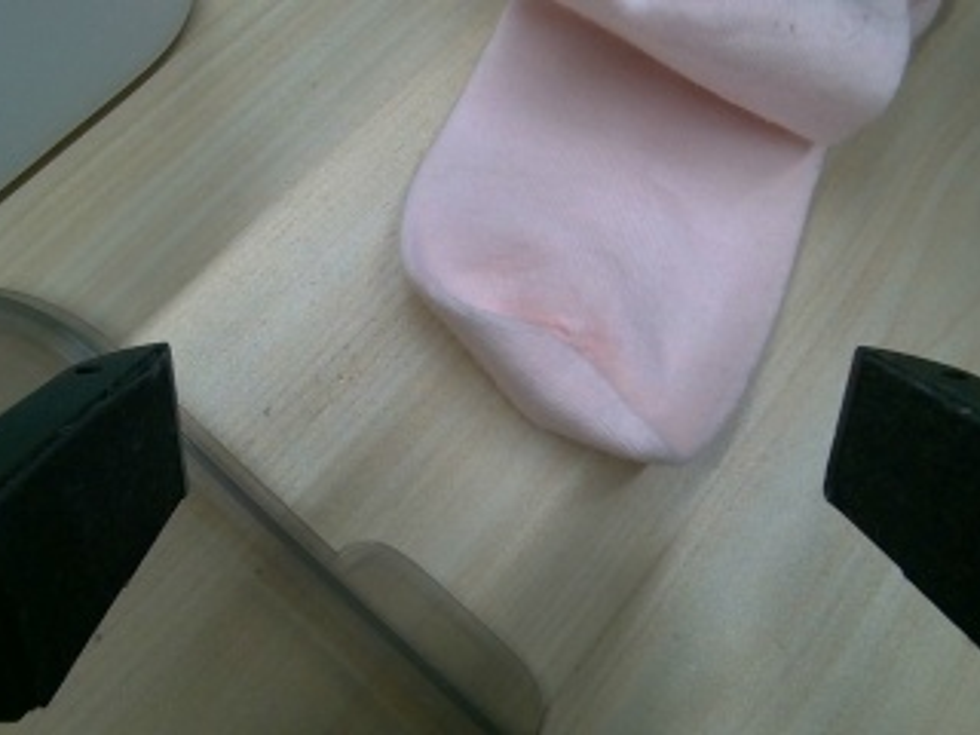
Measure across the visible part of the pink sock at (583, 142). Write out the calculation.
True size ≈ 8.1 cm
Opposite edges: (469, 84), (794, 249)
Apparent size = √((794 - 469)² + (249 - 84)²) = 364 px
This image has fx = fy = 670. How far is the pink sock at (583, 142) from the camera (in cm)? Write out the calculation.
Depth = focal length × true size / apparent size = 670 × 8.1 / 364 = 14.9 cm
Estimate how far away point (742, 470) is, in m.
0.13
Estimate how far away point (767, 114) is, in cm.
14.4
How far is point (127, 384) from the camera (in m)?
0.08
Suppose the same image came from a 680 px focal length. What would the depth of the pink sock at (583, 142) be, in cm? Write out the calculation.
Depth = focal length × true size / apparent size = 680 × 8.1 / 364 = 15.1 cm
